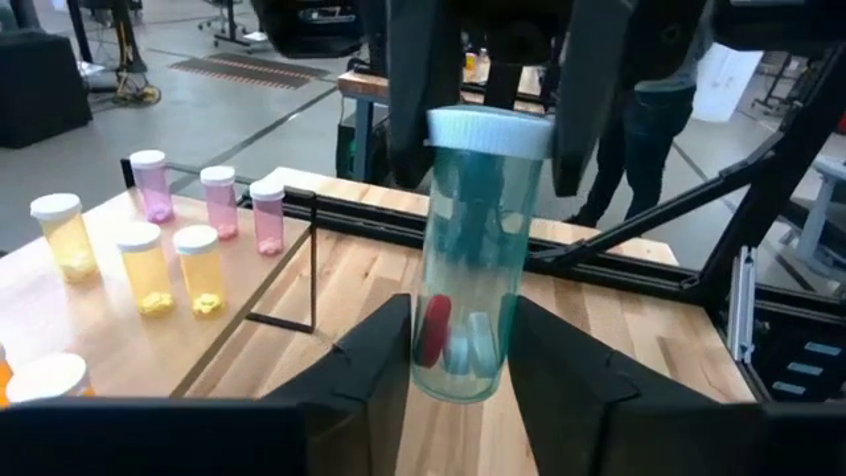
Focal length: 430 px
Physically, the green bottle at pixel (472, 258) is about 6.7 cm in length.
The camera sees the shelf we count pink bottles at pixel (212, 198) at a depth of 35.9 cm.
The width of the green bottle at pixel (472, 258) is 2.3 cm.
The orange bottle at pixel (32, 377) lies at roughly 17.8 cm from the camera.
The distance of the orange bottle at pixel (32, 377) from the shelf we count pink bottles at pixel (212, 198) is about 20.4 cm.
The distance from the camera to the green bottle at pixel (472, 258) is 9.3 cm.
